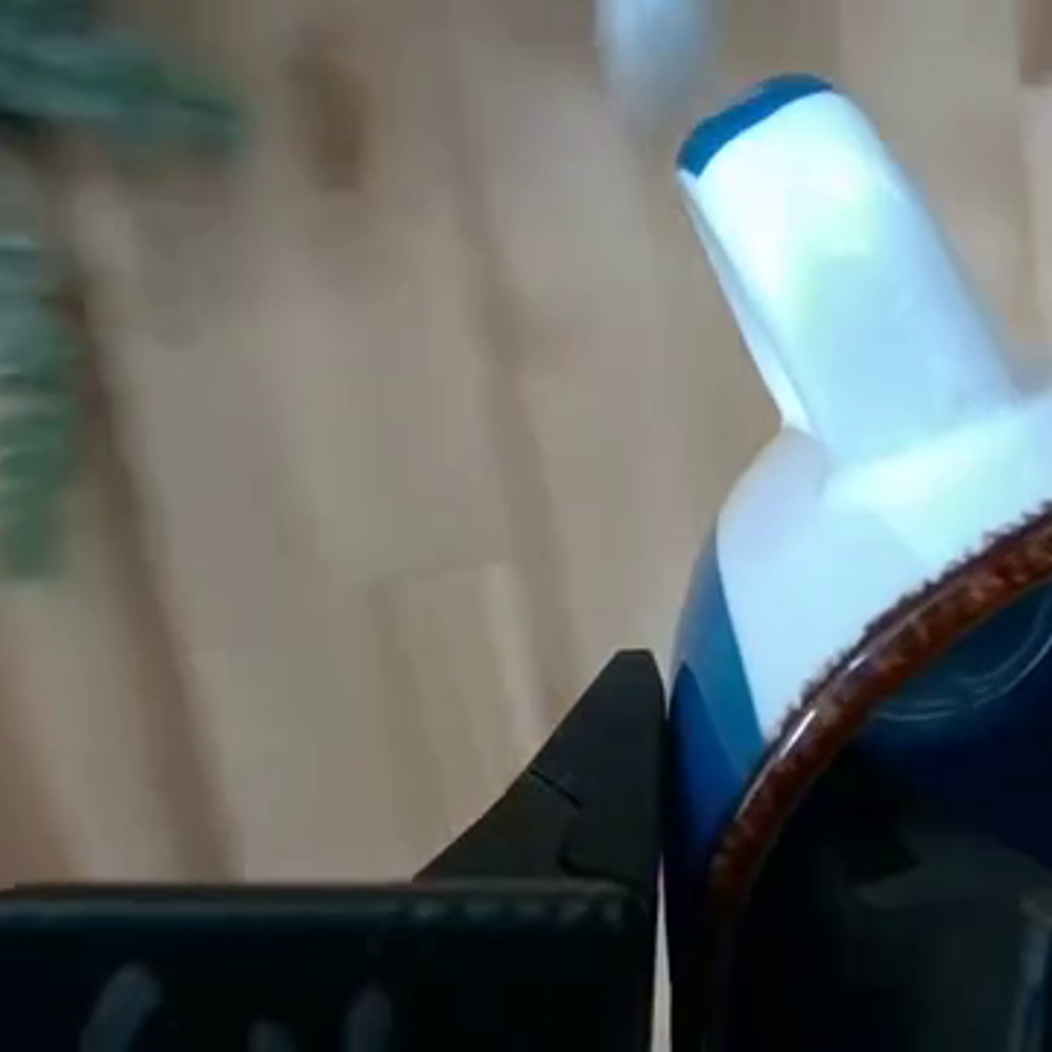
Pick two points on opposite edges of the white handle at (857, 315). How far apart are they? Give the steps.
Physical size ≈ 3.2 cm
Opposite edges: (741, 100), (924, 439)
Size in the image = √((924 - 741)² + (439 - 100)²) = 385 px
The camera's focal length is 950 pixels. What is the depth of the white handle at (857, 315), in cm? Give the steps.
Depth = focal length × physical size / size in the image = 950 × 3.2 / 385 = 7.9 cm
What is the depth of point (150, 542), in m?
0.23
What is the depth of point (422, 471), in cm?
22.7
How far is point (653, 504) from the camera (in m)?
0.23
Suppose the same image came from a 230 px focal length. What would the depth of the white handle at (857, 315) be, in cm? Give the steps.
Depth = focal length × physical size / size in the image = 230 × 3.2 / 385 = 1.9 cm
